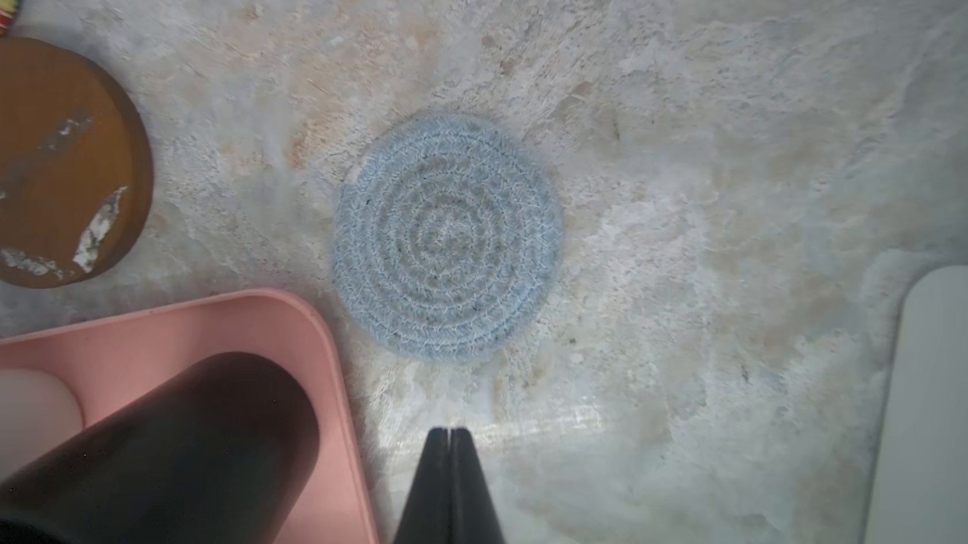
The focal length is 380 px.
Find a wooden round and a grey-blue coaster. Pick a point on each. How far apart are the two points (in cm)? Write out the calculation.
Wooden round: at (40, 167), depth ≈ 19.1 cm
Grey-blue coaster: at (449, 215), depth ≈ 18.4 cm
Difference in the image plane ≈ 20.4 cm
Depth difference = 19.1 - 18.4 = 0.7 cm
Total distance = √(difference in the image plane² + depth difference²) = √(20.4² + 0.7²) = 20.4 cm
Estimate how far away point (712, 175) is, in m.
0.174
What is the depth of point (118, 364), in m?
0.204
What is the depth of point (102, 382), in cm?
20.6
